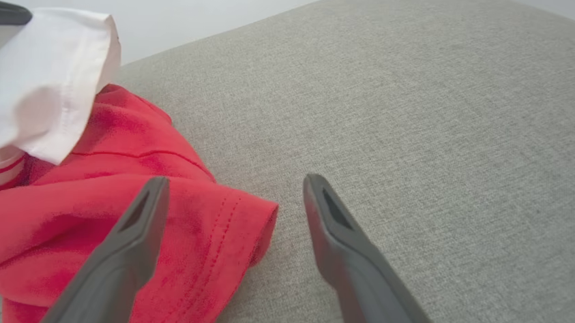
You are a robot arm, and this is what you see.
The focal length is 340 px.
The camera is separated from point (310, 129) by 21.9 centimeters.
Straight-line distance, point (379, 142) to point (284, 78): 10.6 centimeters.
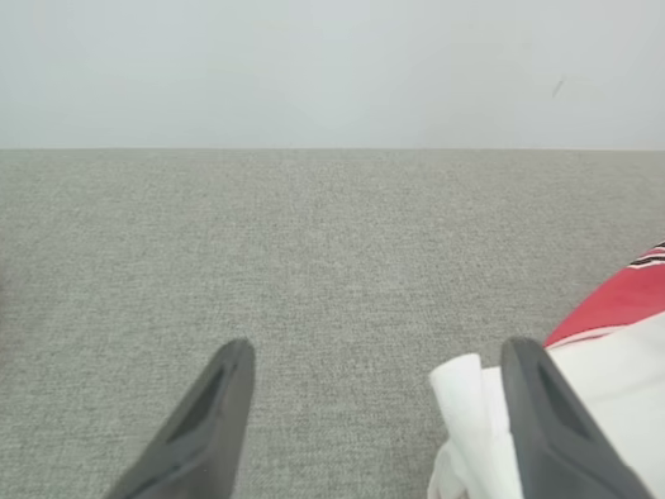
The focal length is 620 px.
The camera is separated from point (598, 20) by 56.5 centimeters.
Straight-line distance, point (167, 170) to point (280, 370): 20.0 centimeters.
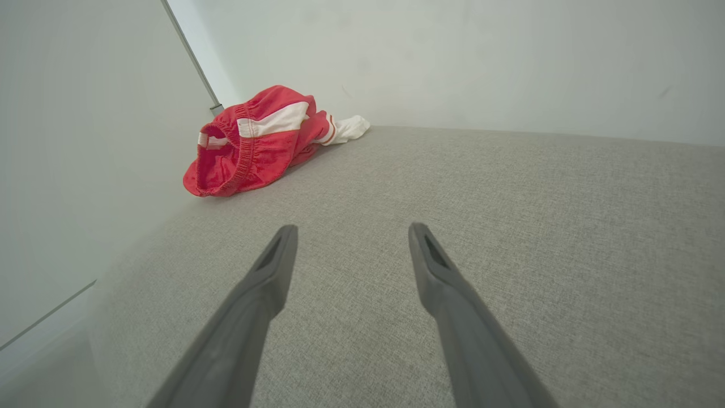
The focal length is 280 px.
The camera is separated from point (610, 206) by 20.2 centimeters.
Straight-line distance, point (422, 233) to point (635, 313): 13.9 centimeters.
